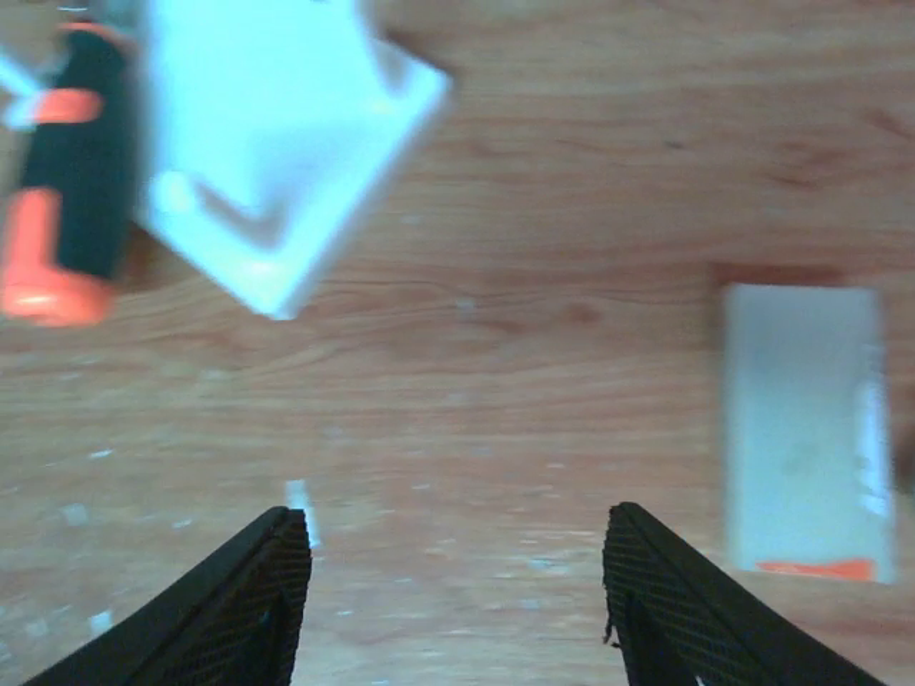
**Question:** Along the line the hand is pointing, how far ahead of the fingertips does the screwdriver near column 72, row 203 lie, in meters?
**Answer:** 0.122

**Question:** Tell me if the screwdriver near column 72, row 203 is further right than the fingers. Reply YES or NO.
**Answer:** NO.

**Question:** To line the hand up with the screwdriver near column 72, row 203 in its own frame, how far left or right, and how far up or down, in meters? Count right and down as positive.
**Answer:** [-0.138, -0.028]

